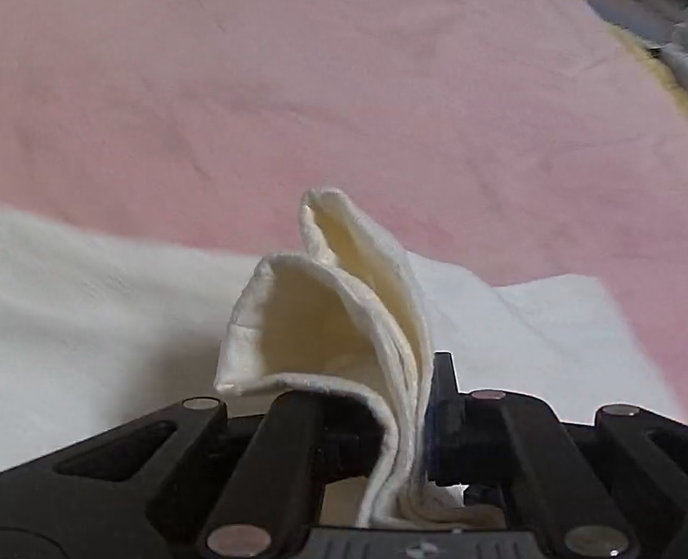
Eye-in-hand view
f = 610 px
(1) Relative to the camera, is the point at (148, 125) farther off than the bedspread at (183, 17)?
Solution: Nope.
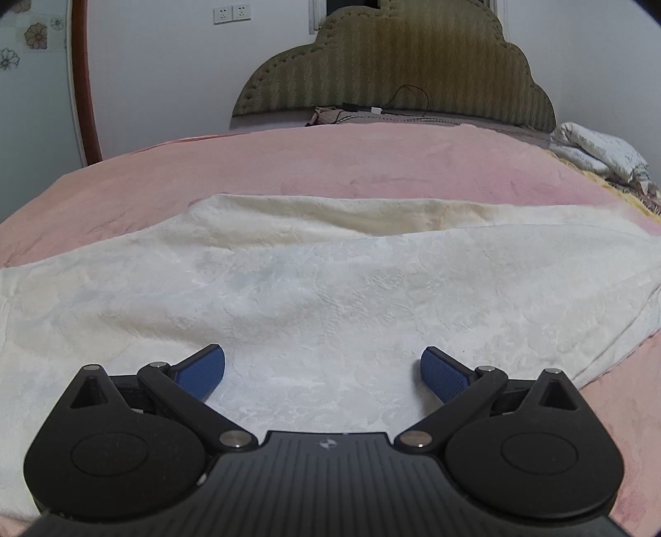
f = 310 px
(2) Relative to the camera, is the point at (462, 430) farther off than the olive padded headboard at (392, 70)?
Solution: Nope.
